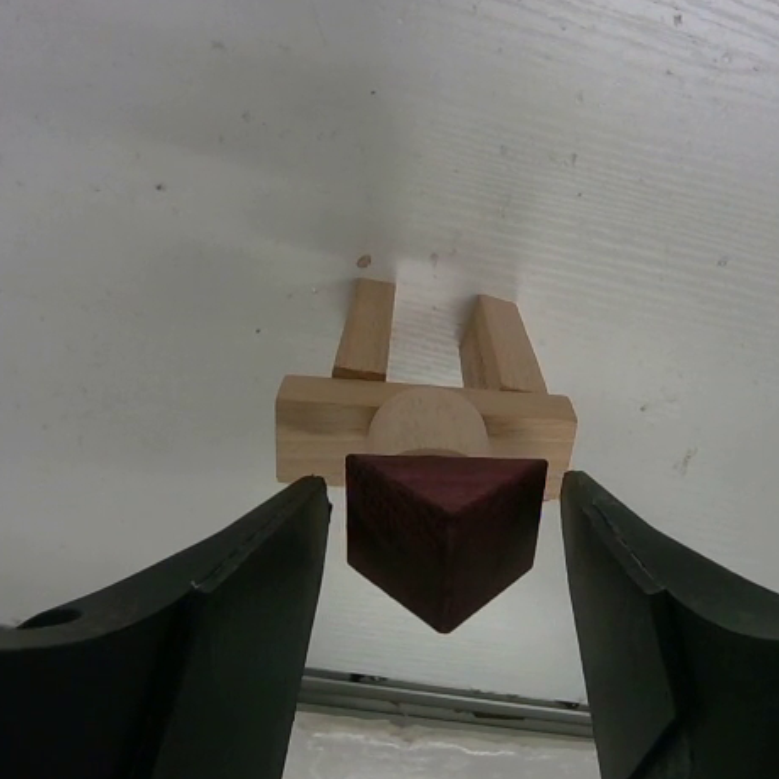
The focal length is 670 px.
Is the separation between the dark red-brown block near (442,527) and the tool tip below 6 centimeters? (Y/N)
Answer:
Y
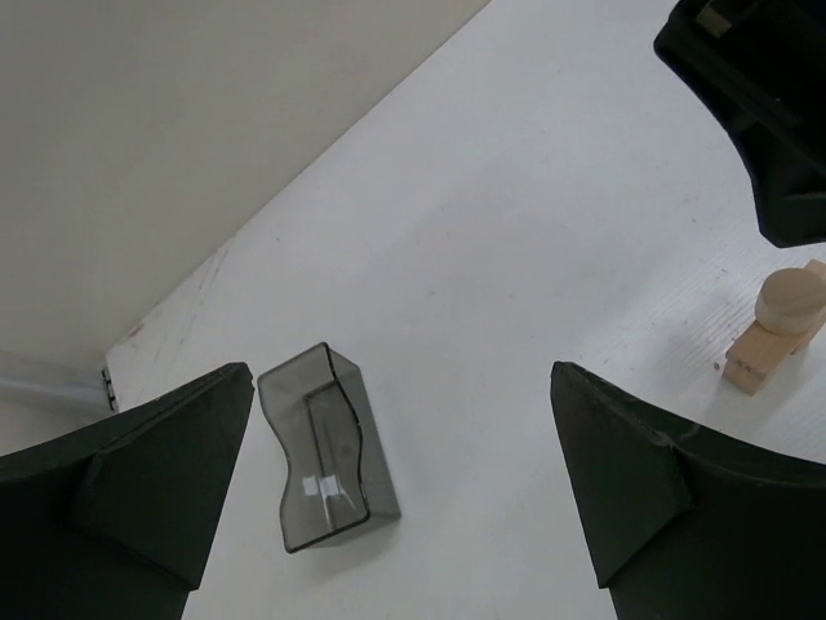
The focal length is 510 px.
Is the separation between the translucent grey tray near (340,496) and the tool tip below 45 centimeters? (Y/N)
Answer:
Y
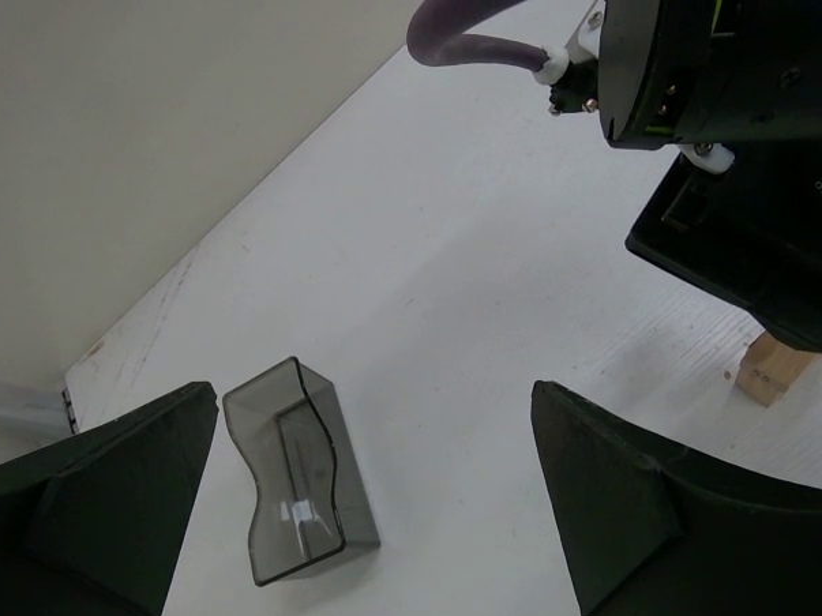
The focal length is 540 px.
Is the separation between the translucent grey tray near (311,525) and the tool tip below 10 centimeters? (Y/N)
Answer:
N
